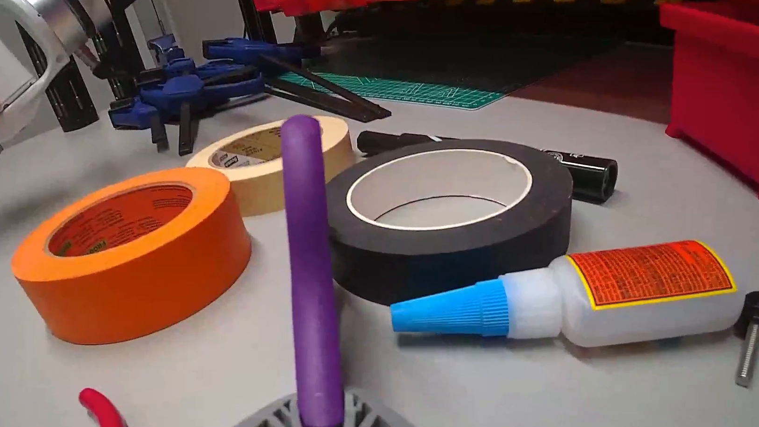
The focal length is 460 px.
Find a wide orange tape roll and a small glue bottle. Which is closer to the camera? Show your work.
Wide orange tape roll: pixel (143, 252), depth ≈ 18.4 cm
Small glue bottle: pixel (660, 291), depth ≈ 12.1 cm
Depths: 12.1 < 18.4
Closer: small glue bottle
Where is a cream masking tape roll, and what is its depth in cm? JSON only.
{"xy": [256, 194], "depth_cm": 26.9}
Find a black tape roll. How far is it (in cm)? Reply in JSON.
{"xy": [385, 265], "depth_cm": 16.7}
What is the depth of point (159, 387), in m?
0.17
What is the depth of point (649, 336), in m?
0.12
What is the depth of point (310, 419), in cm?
11.0
